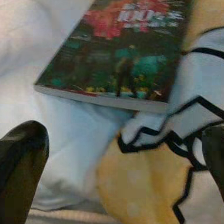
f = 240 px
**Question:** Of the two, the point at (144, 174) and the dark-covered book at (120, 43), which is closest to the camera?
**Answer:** The point at (144, 174).

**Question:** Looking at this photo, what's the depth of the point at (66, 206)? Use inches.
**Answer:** Approximately 9.6 inches.

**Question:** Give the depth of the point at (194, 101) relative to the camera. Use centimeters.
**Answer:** Approximately 20.3 centimeters.

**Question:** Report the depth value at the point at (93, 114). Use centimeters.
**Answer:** Approximately 23.7 centimeters.

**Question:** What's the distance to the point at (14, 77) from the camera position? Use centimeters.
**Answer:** Approximately 28.1 centimeters.

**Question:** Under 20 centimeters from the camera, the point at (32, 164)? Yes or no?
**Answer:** Yes.

